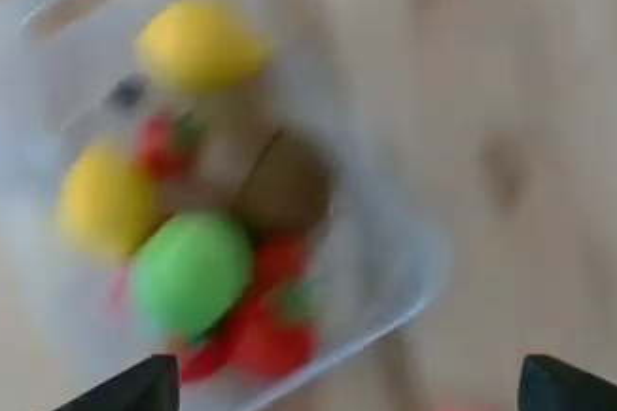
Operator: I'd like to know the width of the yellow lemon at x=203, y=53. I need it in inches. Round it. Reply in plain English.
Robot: Around 2 inches, I'd say.
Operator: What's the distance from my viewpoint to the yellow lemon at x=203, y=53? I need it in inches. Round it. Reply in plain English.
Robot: Its depth is about 11 inches.
